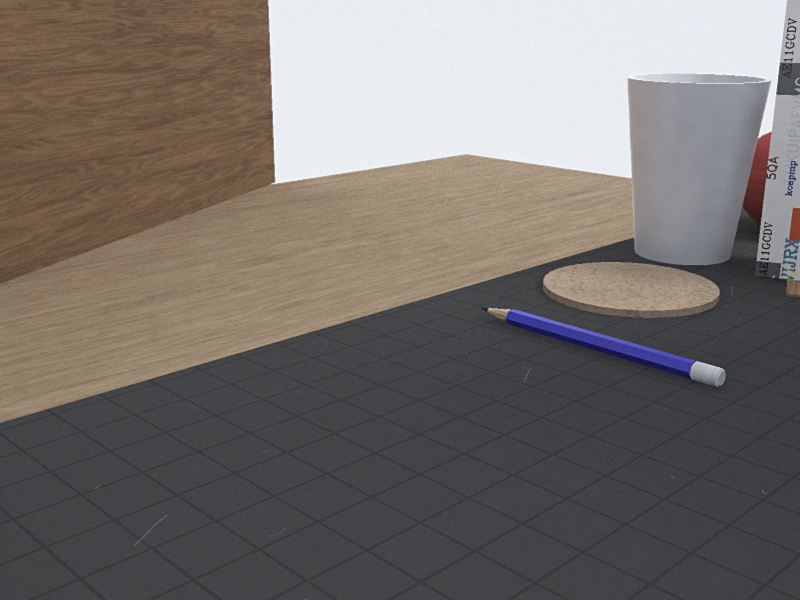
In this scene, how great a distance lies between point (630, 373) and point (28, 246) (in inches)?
149.44

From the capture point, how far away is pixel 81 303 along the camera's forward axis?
3.49 m

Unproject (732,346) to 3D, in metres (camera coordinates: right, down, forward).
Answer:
(0.160, 0.022, 0.457)

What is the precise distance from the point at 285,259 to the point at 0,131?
4.011 feet

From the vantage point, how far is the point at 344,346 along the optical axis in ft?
1.50

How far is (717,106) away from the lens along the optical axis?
0.56m

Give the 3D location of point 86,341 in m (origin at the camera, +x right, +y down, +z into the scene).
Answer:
(-1.018, 0.135, 3.094)

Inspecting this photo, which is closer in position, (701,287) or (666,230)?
(701,287)

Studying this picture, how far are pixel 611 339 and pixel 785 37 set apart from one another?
21.7 cm

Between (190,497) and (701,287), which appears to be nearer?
(190,497)

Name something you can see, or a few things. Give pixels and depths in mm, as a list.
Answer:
- coaster (631,289): 534 mm
- cup (691,161): 574 mm

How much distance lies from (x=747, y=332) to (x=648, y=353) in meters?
0.08

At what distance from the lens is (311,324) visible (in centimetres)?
326.1

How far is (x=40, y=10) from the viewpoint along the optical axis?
3783mm

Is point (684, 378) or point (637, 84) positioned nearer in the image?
point (684, 378)

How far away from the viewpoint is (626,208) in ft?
16.79

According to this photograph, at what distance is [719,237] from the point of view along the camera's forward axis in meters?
0.59

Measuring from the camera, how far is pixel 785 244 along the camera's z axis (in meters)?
0.56
